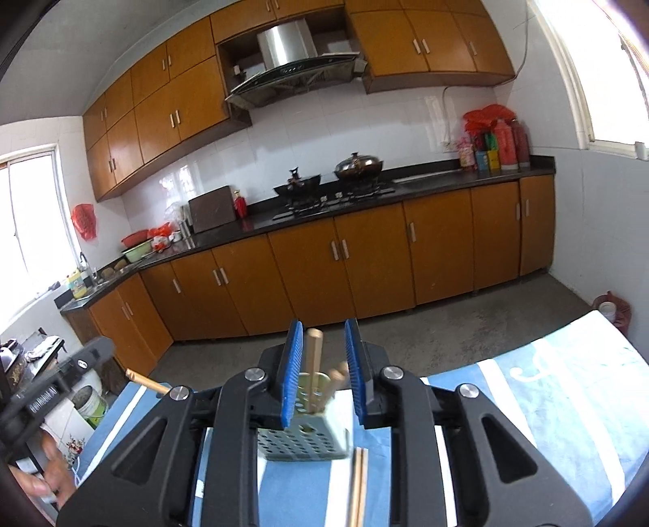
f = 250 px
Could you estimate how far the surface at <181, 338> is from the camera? About 182.0 centimeters.
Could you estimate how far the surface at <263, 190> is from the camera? About 189.3 centimeters.
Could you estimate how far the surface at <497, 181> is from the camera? About 117.4 centimeters.
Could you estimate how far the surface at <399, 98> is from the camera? About 154.2 centimeters.
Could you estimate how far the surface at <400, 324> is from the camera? About 150.9 centimeters.
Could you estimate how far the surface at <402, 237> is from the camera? About 136.2 centimeters.
